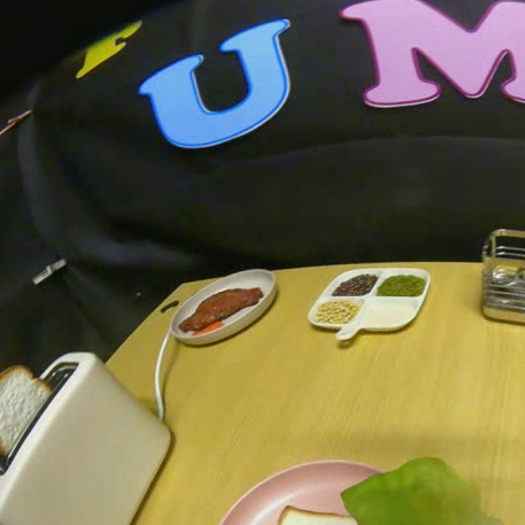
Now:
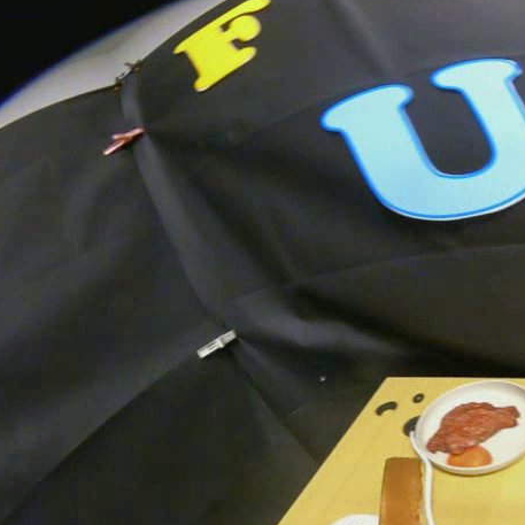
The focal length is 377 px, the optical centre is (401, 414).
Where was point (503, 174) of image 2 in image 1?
[255, 103]
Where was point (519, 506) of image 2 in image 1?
[231, 367]
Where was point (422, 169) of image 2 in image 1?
[197, 111]
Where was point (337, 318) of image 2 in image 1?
[141, 239]
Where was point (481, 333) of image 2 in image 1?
[246, 235]
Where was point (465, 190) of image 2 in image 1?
[226, 120]
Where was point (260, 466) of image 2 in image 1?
hidden
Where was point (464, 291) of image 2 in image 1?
[229, 199]
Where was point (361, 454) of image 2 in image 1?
[140, 348]
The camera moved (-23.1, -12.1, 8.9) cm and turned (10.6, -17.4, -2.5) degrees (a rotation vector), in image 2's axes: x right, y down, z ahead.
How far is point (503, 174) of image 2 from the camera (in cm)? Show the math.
Match in image 1: (255, 103)
Lens distortion: too large to triangulate
Depth by eye ~ 43.3 cm
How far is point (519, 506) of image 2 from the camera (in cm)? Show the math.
Match in image 1: (231, 367)
Lens distortion: too large to triangulate
Depth by eye ~ 45.6 cm
